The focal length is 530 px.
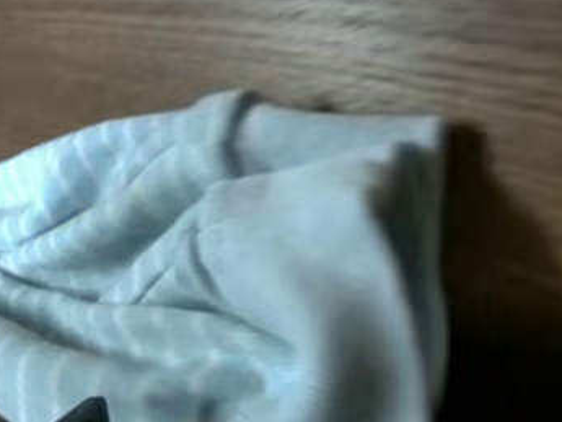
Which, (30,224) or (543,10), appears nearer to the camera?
(543,10)

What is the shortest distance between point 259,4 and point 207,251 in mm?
50

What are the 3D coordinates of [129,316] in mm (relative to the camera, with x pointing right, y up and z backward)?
(-34, -24, -118)

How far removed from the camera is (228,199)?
0.092 m

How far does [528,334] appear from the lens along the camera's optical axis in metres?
0.081

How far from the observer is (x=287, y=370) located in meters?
0.091

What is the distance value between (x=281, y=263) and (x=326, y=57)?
4.0 centimetres

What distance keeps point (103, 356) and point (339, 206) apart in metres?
0.075

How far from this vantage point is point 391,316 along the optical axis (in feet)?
0.247

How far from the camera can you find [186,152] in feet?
0.351

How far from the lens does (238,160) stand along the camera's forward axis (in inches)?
3.94

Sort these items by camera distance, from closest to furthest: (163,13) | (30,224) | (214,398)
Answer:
(214,398)
(163,13)
(30,224)

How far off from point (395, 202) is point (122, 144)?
0.257ft

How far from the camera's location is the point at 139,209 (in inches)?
4.72

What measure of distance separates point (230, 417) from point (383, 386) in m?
0.031

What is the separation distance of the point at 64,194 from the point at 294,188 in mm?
88

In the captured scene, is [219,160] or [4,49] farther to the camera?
[4,49]

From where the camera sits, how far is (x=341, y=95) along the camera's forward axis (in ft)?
0.317

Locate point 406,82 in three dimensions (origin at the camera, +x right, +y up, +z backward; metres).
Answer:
(0.021, 0.021, -0.088)

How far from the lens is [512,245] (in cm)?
8.1

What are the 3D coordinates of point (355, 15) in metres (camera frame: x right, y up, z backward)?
(0.013, 0.034, -0.092)

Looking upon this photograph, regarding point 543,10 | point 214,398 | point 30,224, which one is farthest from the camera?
point 30,224

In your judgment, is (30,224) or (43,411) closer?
(43,411)
